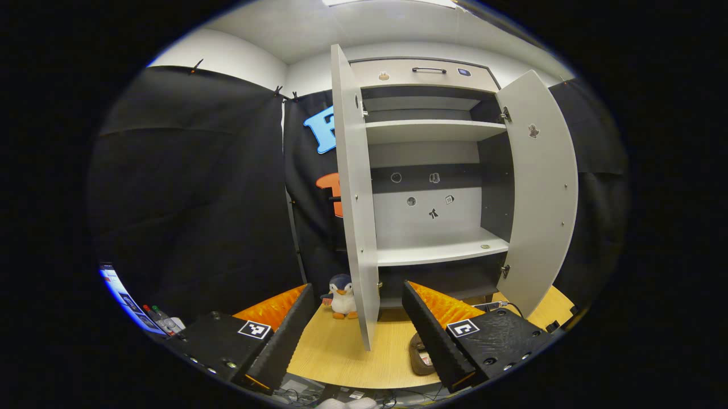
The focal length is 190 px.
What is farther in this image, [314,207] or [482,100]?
[314,207]

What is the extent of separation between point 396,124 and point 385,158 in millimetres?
280

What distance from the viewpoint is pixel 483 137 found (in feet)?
1.760

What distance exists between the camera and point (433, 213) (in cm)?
73.2

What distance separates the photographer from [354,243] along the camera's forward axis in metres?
0.238

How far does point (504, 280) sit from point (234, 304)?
106.3cm

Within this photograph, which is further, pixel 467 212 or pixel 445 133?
pixel 467 212

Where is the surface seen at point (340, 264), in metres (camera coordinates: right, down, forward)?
(-0.143, 0.414, 1.102)

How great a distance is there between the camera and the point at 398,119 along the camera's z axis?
0.652m

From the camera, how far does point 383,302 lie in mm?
525

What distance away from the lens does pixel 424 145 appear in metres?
0.686

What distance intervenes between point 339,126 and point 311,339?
70.0 cm

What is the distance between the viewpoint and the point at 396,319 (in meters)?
0.551

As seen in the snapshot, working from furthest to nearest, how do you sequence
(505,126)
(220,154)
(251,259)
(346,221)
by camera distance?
(251,259) → (220,154) → (505,126) → (346,221)

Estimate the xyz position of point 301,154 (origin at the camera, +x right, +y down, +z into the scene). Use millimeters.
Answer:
(-349, -341, 956)

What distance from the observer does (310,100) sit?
2.943ft

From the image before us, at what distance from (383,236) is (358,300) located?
0.509 m

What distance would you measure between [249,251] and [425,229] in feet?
2.604

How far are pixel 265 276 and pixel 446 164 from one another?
3.389 feet

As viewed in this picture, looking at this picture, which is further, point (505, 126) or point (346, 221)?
point (505, 126)

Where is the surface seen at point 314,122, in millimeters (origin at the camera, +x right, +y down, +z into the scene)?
(-282, -566, 933)

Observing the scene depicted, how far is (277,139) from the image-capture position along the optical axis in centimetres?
84.5

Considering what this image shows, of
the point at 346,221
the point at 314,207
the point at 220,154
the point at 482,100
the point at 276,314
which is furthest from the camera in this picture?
the point at 314,207
